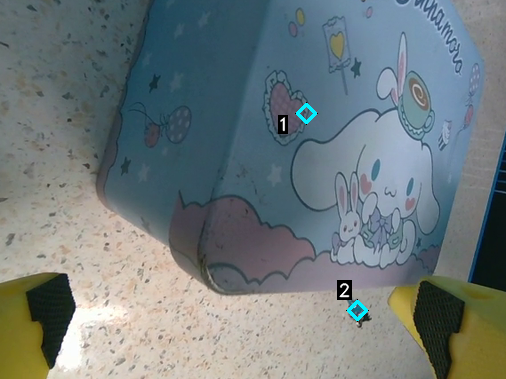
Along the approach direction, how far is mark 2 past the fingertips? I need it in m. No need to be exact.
0.15
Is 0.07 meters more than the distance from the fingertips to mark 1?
Yes
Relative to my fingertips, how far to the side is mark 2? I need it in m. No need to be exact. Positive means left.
-0.11
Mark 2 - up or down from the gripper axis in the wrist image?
down
